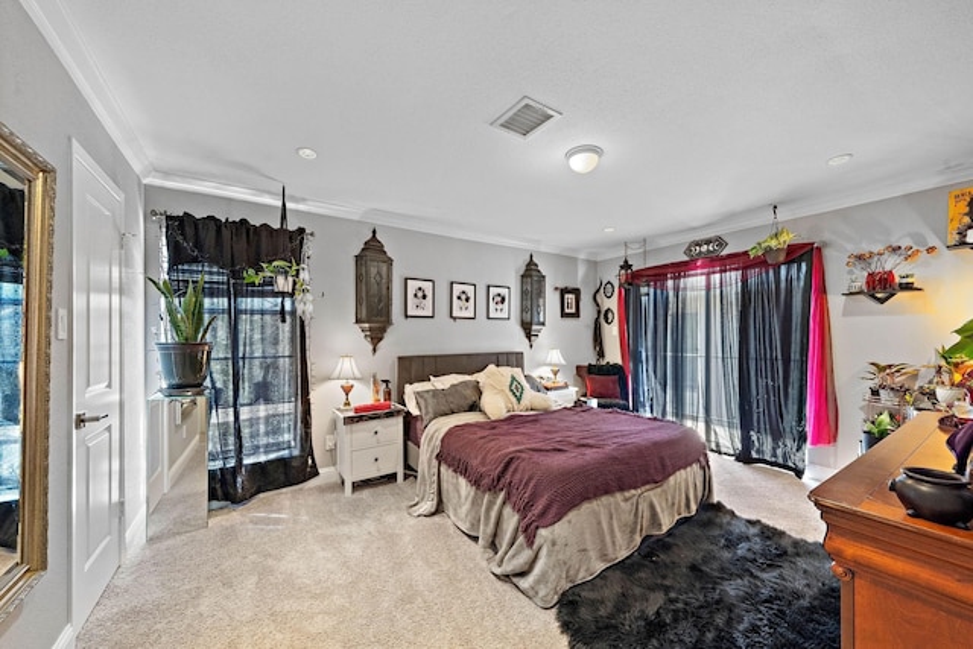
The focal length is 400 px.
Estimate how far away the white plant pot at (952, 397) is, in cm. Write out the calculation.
Opposite edges: (935, 393), (966, 393)
Physical size ≈ 15.7 cm
Apparent size = 966 − 935 = 31 px
Distance from the camera = focal length × physical size / apparent size = 400 × 15.7 / 31 = 202.6 cm
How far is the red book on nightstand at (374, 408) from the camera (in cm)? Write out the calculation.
Opposite edges: (352, 409), (392, 404)
Physical size ≈ 36.9 cm
Apparent size = √((392 − 352)² + (409 − 404)²) = 40 px
Distance from the camera = focal length × physical size / apparent size = 400 × 36.9 / 40 = 369.0 cm
